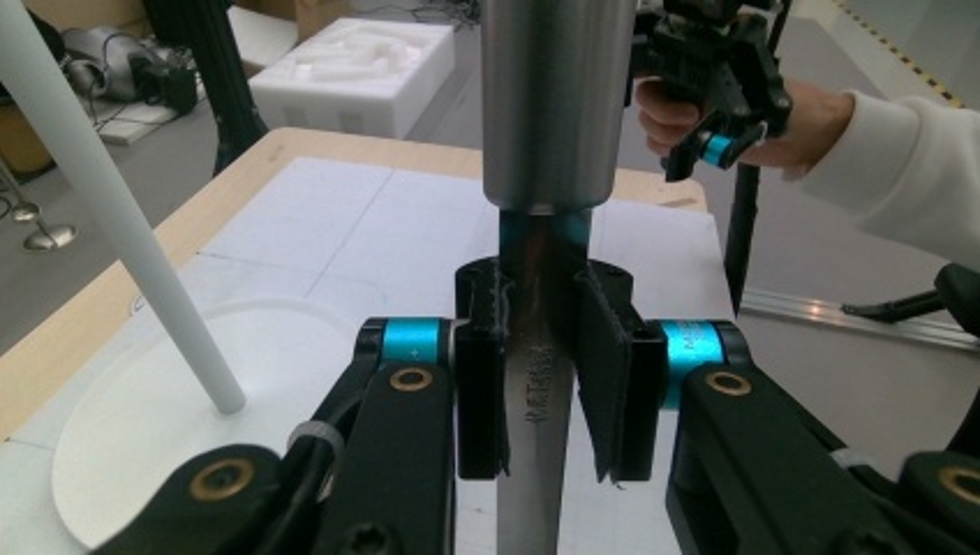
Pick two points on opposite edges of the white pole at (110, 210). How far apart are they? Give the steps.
Actual span ≈ 1.9 cm
Edges: (94, 220), (132, 198)
Span in the image = √((132 − 94)² + (220 − 198)²) = 44 px
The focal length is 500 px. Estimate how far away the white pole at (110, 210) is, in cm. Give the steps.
Depth = focal length × actual span / span in the image = 500 × 1.9 / 44 = 21.6 cm
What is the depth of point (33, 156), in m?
1.682
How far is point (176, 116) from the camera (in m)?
2.070
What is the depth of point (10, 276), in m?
1.387
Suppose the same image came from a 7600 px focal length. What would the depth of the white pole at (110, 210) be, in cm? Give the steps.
Depth = focal length × actual span / span in the image = 7600 × 1.9 / 44 = 328.2 cm
